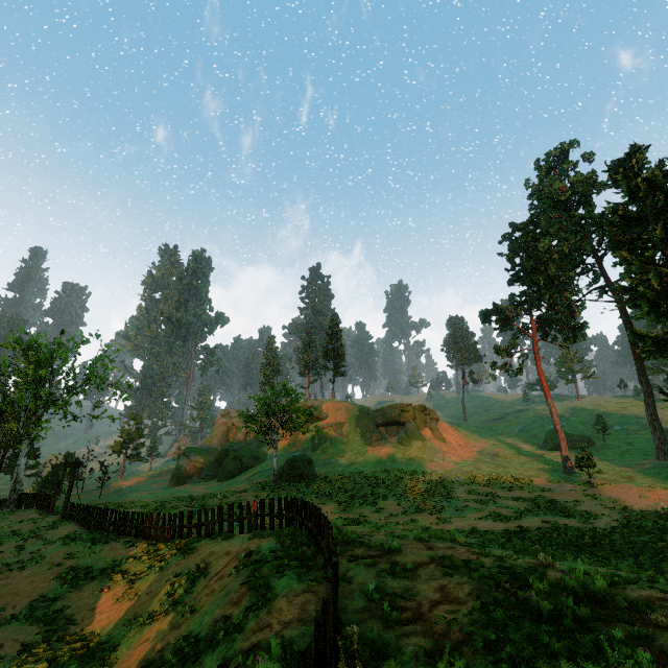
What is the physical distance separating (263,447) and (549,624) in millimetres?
52819

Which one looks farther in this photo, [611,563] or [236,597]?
[611,563]

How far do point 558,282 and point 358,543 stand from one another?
39624mm

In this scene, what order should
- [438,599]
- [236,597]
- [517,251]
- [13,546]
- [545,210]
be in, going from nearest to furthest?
[438,599], [236,597], [13,546], [517,251], [545,210]

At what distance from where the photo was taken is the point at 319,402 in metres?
55.2

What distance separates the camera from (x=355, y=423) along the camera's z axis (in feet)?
164

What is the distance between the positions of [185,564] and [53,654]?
4.03 metres

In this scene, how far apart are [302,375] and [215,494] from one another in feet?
121

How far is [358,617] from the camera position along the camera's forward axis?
653 cm

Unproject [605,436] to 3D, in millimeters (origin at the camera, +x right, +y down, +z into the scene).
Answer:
(38973, 14737, 47875)

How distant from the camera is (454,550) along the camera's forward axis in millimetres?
9578

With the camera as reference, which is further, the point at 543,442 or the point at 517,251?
the point at 543,442

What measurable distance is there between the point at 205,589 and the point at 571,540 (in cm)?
1595

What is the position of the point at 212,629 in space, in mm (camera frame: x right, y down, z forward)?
(-2834, 6897, 7785)

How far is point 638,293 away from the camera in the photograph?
30625mm

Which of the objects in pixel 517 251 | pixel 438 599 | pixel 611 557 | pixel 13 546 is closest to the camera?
pixel 438 599

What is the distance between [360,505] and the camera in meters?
26.8

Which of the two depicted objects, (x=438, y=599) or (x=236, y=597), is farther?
(x=236, y=597)

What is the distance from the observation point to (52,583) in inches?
583

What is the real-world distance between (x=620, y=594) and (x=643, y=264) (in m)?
34.9

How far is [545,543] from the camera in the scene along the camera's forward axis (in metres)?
15.3

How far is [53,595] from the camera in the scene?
13.9 metres

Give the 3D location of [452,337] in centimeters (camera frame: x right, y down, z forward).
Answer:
(2749, 85, 7750)
